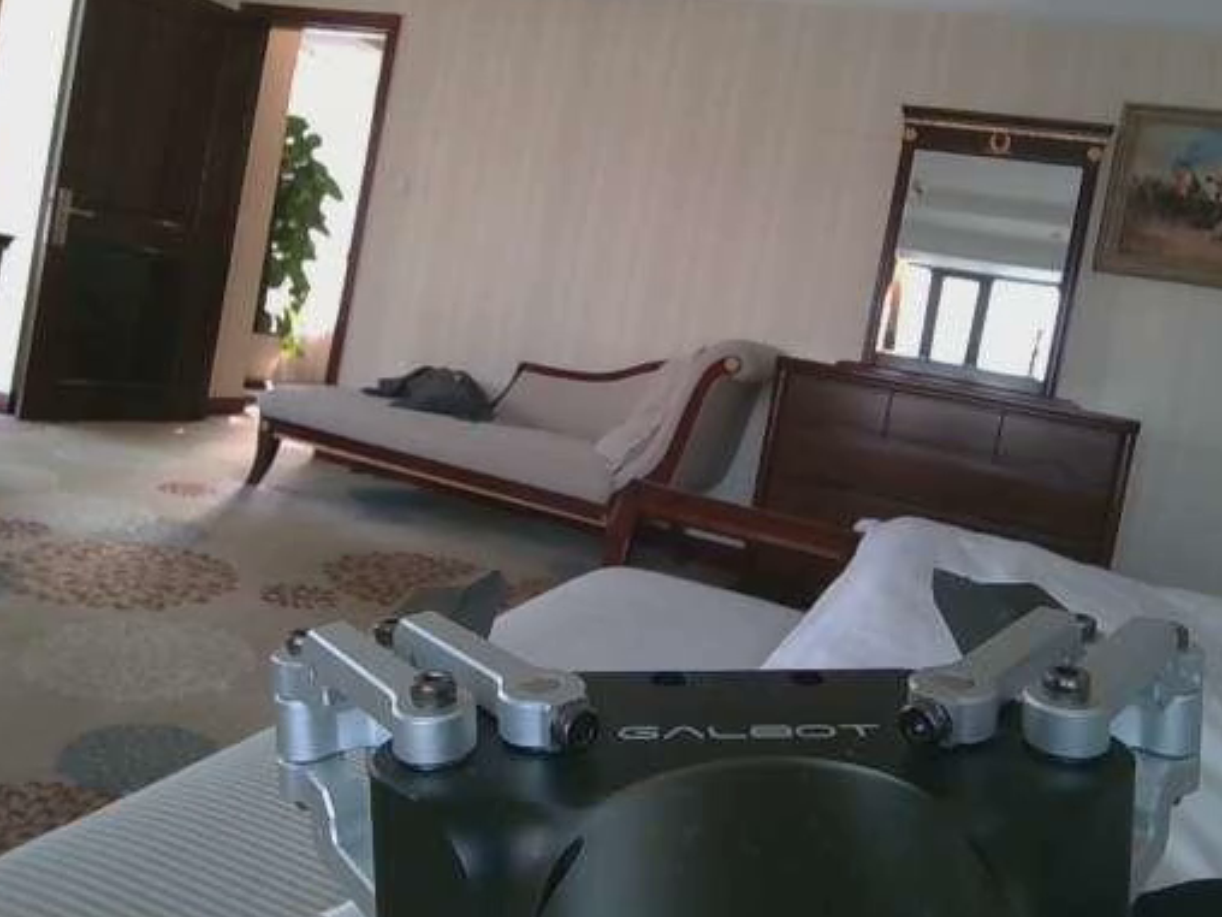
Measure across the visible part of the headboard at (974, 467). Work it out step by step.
Physical span ≈ 113.1 cm
Endpoints: (768, 430), (1123, 494)
Span in pixels = √((1123 − 768)² + (494 − 430)²) = 361 px
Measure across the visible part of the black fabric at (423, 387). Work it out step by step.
Physical span ≈ 48.0 cm
Endpoints: (380, 380), (489, 400)
Span in pixels = √((489 − 380)² + (400 − 380)²) = 111 px
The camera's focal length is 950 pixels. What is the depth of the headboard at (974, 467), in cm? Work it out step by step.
Depth = focal length × physical span ÷ span in pixels = 950 × 113.1 ÷ 361 = 297.6 cm
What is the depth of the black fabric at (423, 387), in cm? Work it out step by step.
Depth = focal length × physical span ÷ span in pixels = 950 × 48.0 ÷ 111 = 410.8 cm
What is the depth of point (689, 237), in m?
3.853
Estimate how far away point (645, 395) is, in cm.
346.3
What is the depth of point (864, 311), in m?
3.627
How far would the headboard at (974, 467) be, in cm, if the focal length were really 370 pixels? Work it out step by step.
Depth = focal length × physical span ÷ span in pixels = 370 × 113.1 ÷ 361 = 115.9 cm
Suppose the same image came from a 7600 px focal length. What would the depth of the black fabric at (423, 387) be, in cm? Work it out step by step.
Depth = focal length × physical span ÷ span in pixels = 7600 × 48.0 ÷ 111 = 3286.5 cm
